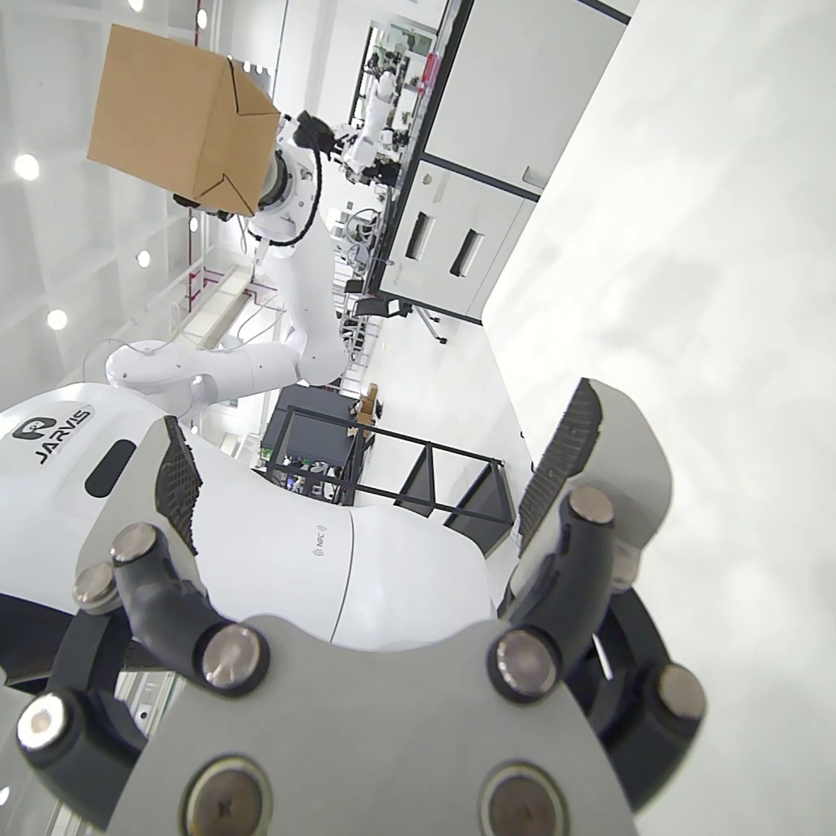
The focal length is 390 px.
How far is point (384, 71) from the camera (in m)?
1.717
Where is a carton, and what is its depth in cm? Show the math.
Location: (180, 115)
Endpoints: (163, 189), (203, 49)
Size in pixels = √((203 − 163)² + (189 − 49)²) = 146 px
Actual size ≈ 8.2 cm
Depth = focal length × actual size ÷ size in pixels = 390 × 8.2 ÷ 146 = 21.9 cm
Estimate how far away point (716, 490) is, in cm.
26.5
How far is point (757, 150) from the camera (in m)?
0.288
